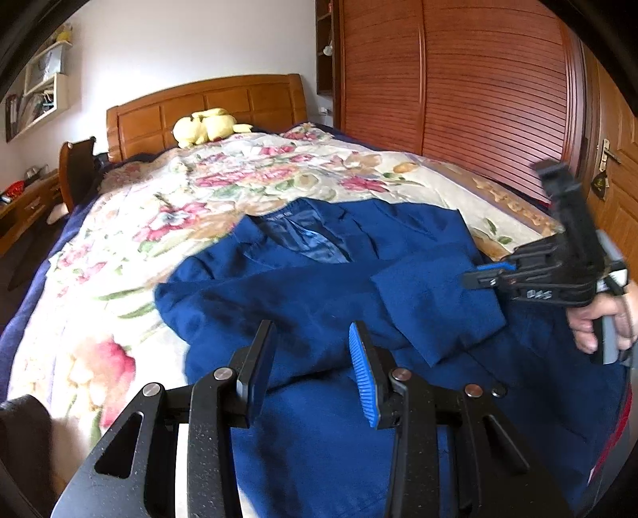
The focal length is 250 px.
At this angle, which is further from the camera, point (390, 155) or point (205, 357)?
point (390, 155)

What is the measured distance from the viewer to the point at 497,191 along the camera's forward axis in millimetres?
519

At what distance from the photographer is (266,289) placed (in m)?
0.28

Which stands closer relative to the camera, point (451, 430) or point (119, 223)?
point (451, 430)

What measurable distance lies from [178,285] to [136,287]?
117 mm

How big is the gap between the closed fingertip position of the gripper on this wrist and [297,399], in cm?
8.8

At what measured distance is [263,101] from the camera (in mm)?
1364

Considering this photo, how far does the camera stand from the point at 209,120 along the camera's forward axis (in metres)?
1.09

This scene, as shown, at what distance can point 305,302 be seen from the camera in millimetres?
269

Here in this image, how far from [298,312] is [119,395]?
0.22 meters

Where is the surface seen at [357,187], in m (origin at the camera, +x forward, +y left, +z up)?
(0.603, -0.118, 0.206)

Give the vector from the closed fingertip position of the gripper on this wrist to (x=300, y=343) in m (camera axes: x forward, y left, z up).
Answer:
(0.083, 0.010, -0.033)

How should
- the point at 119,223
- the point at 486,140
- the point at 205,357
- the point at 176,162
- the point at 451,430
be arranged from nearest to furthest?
the point at 451,430, the point at 205,357, the point at 119,223, the point at 486,140, the point at 176,162

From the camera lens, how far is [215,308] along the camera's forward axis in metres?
0.21

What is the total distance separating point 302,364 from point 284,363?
15 mm

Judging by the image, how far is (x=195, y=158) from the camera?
100.6 cm

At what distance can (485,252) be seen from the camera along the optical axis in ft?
1.22

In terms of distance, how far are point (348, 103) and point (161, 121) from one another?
3.819ft

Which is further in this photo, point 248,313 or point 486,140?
point 486,140

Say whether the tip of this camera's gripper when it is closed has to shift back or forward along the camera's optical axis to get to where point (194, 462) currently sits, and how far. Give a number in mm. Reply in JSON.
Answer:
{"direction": "back", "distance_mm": 91}

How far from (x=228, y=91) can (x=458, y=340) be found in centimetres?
173.6

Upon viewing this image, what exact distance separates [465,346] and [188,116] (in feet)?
5.56

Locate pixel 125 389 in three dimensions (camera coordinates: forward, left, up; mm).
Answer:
(180, 196, -128)

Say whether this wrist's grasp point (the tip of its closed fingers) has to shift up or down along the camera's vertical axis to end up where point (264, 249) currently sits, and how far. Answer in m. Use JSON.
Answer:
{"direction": "up", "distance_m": 0.063}

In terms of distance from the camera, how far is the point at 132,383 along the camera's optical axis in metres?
0.19

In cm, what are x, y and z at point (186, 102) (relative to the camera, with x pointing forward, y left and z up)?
(113.9, 79.1, 104.0)

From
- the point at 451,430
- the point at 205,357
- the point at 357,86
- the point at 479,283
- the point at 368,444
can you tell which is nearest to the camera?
the point at 451,430
